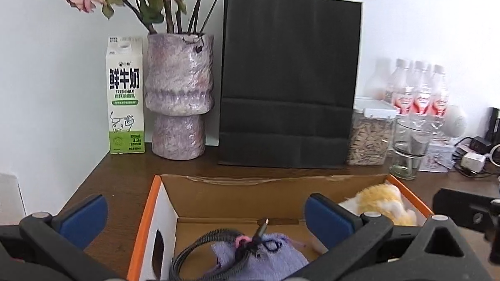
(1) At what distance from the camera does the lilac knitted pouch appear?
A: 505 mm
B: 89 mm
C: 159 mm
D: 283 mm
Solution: D
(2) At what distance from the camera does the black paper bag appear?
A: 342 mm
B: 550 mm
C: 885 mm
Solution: B
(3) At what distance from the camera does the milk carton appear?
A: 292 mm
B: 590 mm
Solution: B
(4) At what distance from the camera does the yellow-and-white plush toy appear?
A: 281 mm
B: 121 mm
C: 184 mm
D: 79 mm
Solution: A
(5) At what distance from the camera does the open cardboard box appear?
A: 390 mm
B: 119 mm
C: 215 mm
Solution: A
